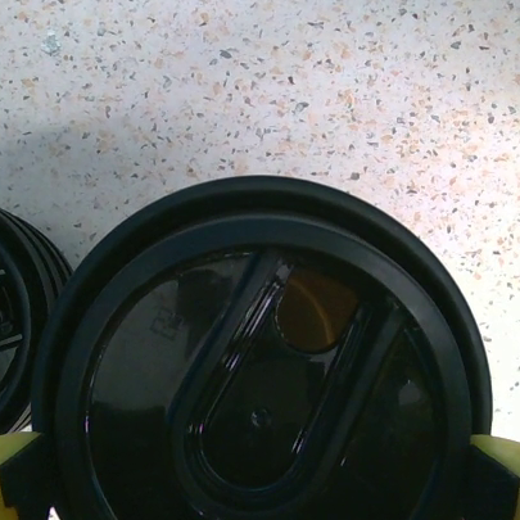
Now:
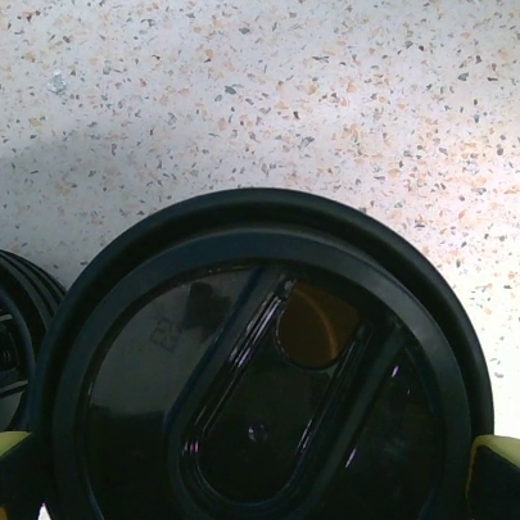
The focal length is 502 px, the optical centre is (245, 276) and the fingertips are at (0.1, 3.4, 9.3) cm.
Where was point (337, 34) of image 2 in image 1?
[332, 0]
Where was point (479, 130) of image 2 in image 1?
[471, 98]
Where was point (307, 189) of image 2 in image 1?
[301, 157]
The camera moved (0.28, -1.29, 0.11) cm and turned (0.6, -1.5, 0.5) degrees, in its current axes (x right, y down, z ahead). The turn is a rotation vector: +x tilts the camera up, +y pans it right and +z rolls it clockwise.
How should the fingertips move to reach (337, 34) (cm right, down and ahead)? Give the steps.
In image 1: (332, 0)
Lens distortion: small
With the camera's turn undone = (332, 0) rotated by (-0.6, 1.5, -0.5) degrees = (343, 5)
Parallax in y = 5 - 34 = -29 px
Pixels from centre = 5 - 276 = -271 px
Depth = (focal length * move down - pixels from centre * move ahead) / parallax = (502 * (-1.29) - (-271) * 0.11) / (-29) = (-647.58 - (-29.81)) / (-29) = -617.77 / (-29) = 21.3 cm
Right of the camera = (x - centre x) * depth / focal length = (337 - 245) * 21.3 / 502 = 3.9 cm
Down from the camera = (y - centre y) * depth / focal length = (34 - 276) * 21.3 / 502 = -10.3 cm
From the fingertips = (right, down, depth) - fingertips = (3.9, -10.3, 21.3) - (0.1, 3.4, 9.3) = (3.8, -13.7, 12.0) cm
Between the fingers? no
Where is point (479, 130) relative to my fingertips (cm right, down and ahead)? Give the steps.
In image 1: (471, 98)
Lens distortion: small
With the camera's turn undone = (471, 98) rotated by (-0.6, 1.5, -0.5) degrees = (485, 100)
Parallax in y = 100 - 130 = -30 px
Pixels from centre = 100 - 276 = -176 px
Depth = (focal length * move down - pixels from centre * move ahead) / parallax = (502 * (-1.29) - (-176) * 0.11) / (-30) = (-647.58 - (-19.36)) / (-30) = -628.22 / (-30) = 20.9 cm
Right of the camera = (x - centre x) * depth / focal length = (479 - 245) * 20.9 / 502 = 9.7 cm
Down from the camera = (y - centre y) * depth / focal length = (130 - 276) * 20.9 / 502 = -6.1 cm
From the fingertips = (right, down, depth) - fingertips = (9.7, -6.1, 20.9) - (0.1, 3.4, 9.3) = (9.6, -9.5, 11.6) cm
Between the fingers? no
